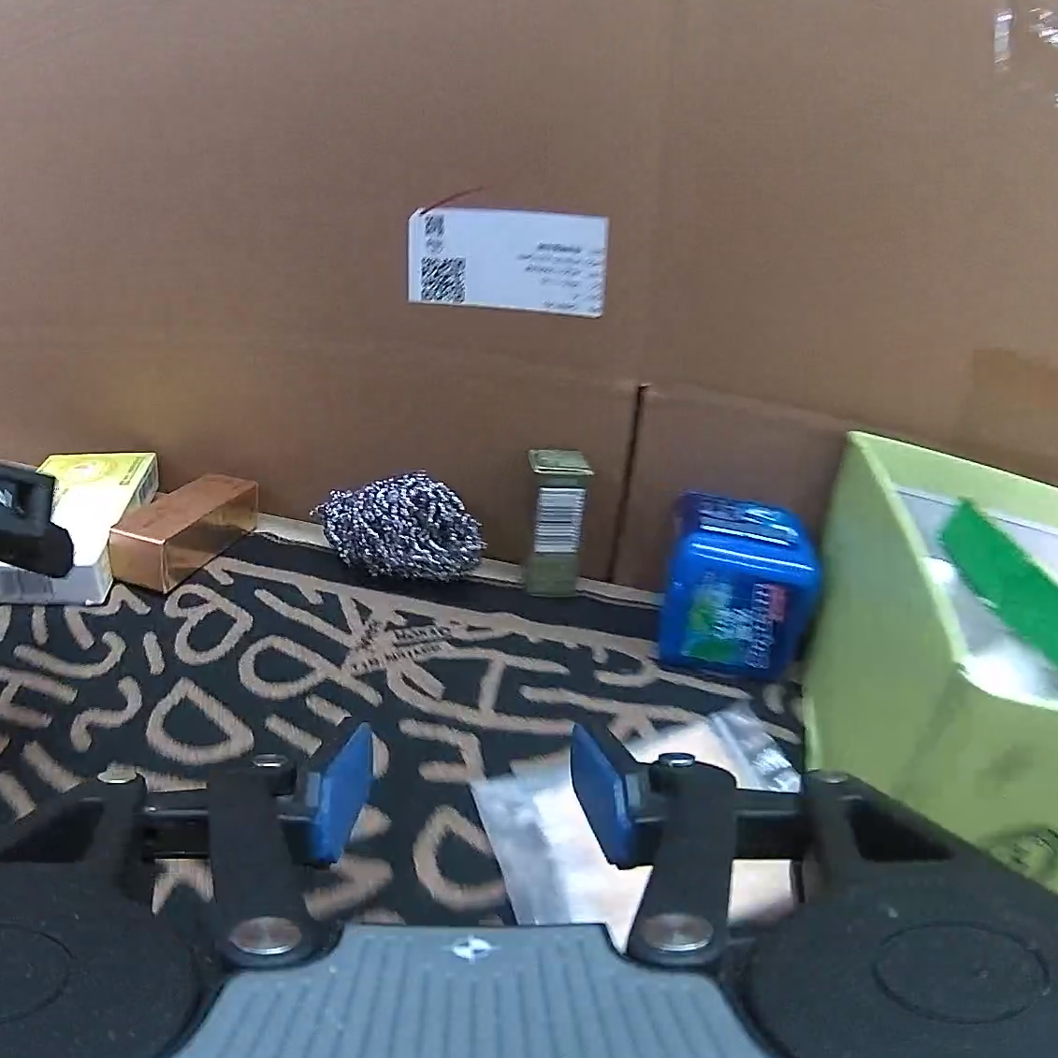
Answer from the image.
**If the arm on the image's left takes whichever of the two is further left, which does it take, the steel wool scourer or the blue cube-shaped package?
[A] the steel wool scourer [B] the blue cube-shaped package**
[A] the steel wool scourer

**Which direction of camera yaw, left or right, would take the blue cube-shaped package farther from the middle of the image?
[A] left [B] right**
[A] left

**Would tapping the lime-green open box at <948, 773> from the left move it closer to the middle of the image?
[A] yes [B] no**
[B] no

